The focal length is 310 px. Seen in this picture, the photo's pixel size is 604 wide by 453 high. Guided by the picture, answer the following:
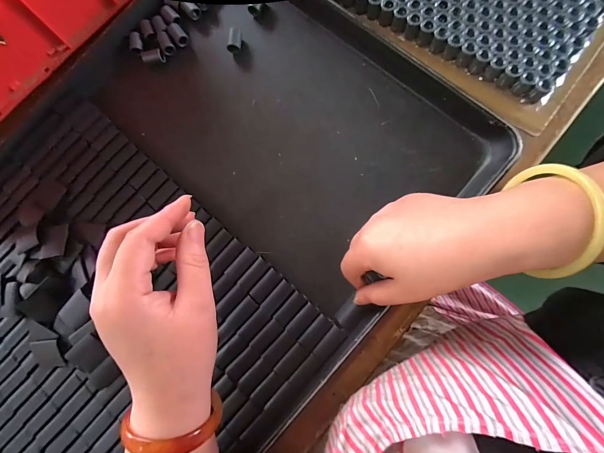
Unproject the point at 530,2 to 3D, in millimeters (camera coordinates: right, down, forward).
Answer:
(207, -203, 277)

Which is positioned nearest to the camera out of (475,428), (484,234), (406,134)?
(475,428)

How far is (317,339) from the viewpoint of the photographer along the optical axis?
267 millimetres

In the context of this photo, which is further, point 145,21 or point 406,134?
point 145,21

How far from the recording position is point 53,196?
0.301 meters

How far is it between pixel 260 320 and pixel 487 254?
186 millimetres

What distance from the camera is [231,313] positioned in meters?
0.276

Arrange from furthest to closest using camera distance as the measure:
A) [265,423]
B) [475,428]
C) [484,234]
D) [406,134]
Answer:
[406,134] > [265,423] > [484,234] > [475,428]

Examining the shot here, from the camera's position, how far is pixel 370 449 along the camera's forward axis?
0.190 meters

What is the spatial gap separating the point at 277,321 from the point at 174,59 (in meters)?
0.295

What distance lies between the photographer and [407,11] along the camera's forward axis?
0.289m

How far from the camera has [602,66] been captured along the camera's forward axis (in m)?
0.304

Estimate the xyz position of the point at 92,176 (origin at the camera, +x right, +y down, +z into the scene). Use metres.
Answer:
(-0.211, -0.050, 0.307)

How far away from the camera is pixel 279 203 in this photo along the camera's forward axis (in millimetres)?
299

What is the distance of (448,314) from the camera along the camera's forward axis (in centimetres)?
37.9

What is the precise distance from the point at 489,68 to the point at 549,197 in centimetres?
16.9

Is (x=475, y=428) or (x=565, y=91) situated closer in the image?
(x=475, y=428)

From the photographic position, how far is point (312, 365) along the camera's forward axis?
266 millimetres

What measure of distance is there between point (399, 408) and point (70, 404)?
0.294m

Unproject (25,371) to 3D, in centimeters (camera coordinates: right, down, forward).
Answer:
(-25.9, 13.6, 28.6)

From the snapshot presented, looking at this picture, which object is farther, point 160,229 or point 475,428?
point 160,229

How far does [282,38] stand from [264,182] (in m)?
0.158

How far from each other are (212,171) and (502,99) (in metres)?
0.287
